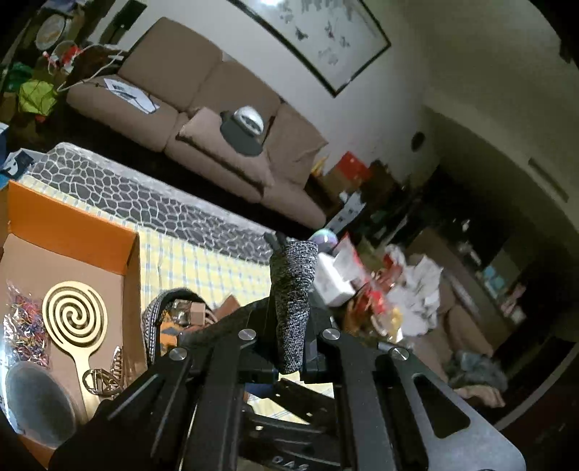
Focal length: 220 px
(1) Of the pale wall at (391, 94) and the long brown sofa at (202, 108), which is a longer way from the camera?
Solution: The pale wall
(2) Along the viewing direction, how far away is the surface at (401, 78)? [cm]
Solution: Approx. 189.5 centimetres
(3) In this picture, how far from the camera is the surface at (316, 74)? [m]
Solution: Approx. 1.601 metres
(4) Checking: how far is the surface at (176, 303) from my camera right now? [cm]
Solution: Approx. 27.4 centimetres
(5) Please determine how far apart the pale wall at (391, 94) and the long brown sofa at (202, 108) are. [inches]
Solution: Approx. 84.8 inches
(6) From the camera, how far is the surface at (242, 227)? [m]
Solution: Approx. 0.695 metres
